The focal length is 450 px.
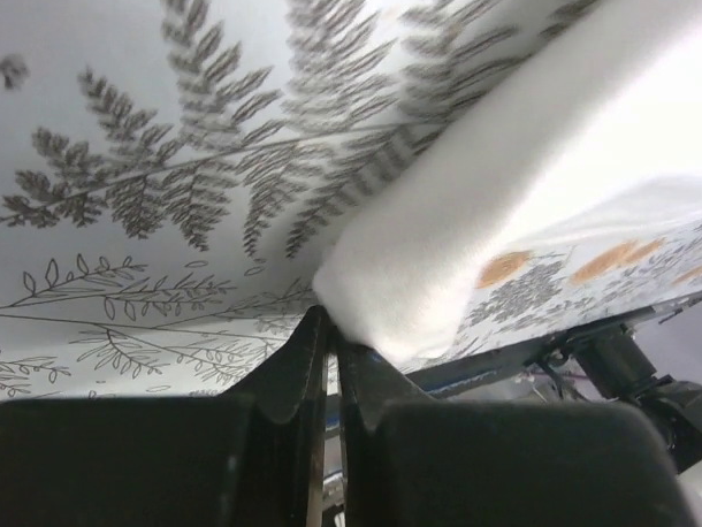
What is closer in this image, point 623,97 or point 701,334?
point 623,97

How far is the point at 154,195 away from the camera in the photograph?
8.3 cm

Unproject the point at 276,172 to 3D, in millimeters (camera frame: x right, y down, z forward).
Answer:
(-15, -18, 91)

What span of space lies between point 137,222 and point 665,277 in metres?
0.46

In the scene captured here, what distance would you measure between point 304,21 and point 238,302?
0.264 ft

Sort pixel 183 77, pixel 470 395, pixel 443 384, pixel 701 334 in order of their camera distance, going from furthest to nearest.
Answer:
pixel 701 334, pixel 470 395, pixel 443 384, pixel 183 77

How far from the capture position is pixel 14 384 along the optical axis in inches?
4.49

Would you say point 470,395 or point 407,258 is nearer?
point 407,258

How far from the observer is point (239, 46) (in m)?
0.07

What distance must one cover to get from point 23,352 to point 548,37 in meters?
0.14

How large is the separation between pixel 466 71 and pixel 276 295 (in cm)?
7.8

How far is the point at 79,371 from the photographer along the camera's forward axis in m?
0.12

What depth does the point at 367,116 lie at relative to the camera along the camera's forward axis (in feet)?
0.29

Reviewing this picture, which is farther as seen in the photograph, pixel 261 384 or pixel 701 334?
pixel 701 334

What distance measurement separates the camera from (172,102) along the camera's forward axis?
0.07 meters

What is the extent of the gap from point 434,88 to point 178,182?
0.174 feet

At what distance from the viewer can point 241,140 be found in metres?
0.08

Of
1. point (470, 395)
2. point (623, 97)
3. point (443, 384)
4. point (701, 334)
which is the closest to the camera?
point (623, 97)

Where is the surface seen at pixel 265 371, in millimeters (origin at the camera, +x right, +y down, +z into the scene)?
(-17, 22, 91)

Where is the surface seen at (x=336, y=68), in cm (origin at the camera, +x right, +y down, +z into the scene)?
(-0.2, -3.3, 7.7)

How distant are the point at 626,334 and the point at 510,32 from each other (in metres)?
0.51

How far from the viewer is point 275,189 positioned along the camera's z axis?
9.5 cm

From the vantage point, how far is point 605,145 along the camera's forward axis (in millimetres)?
96
